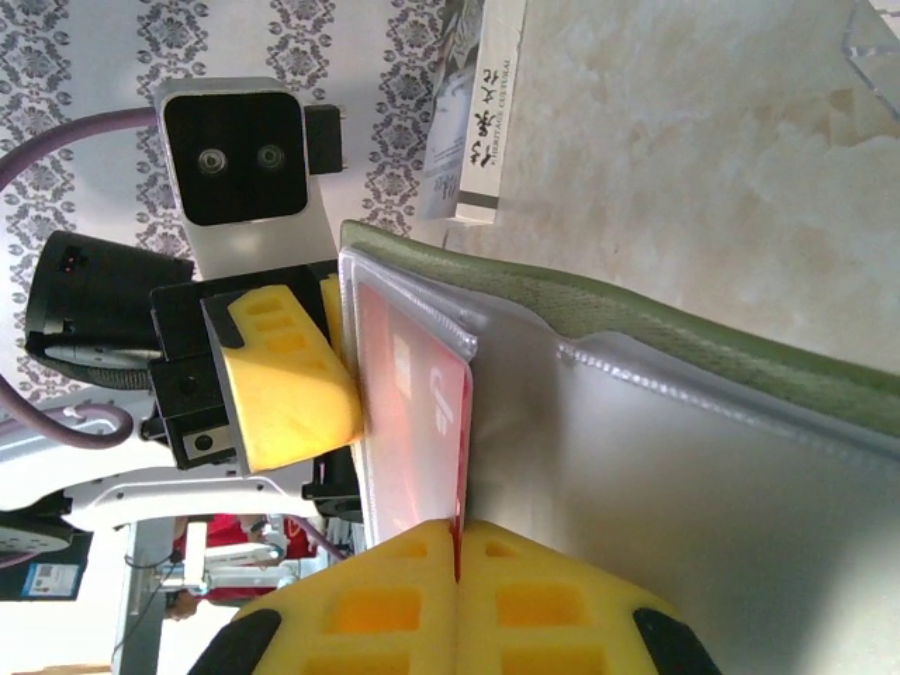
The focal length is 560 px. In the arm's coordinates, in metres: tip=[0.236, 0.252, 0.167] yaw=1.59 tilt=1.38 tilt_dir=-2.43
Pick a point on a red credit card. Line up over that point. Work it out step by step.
Red credit card: at (415, 408)
Going straight down, the gripper lands at: (540, 553)
Error right in the image ≈ -0.014 m
Error up in the image ≈ 0.029 m
Image right, in the arm's axes = (cos(yaw), sin(yaw)) = (cos(1.59), sin(1.59)) = (-0.019, 1.000)
Image up, in the arm's axes = (-sin(yaw), cos(yaw)) = (-1.000, -0.019)
Move = error right × image right + error up × image up = -0.014 × (-0.019, 1.000) + 0.029 × (-1.000, -0.019) = (-0.029, -0.015) m
Target = tip + move = (0.236, 0.252) + (-0.029, -0.015) = (0.207, 0.237) m
Length of the move = √((-0.029)² + (-0.015)²) = 0.033 m
Lined up before the move (within 0.02 m)? 0.033 ≥ 0.02, so no
